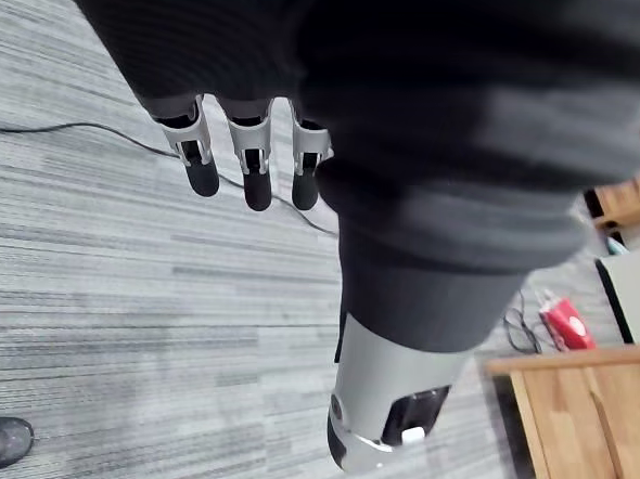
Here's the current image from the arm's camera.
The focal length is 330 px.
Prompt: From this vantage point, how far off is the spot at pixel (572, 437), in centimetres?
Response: 90.2 cm

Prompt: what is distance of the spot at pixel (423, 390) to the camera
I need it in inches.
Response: 2.5 in

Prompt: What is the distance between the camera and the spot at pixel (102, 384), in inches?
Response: 20.1 in

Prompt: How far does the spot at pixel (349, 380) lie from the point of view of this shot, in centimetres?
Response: 7.4 cm

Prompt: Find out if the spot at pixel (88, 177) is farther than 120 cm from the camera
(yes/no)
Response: no

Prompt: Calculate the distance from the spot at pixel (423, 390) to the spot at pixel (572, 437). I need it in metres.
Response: 1.207 m

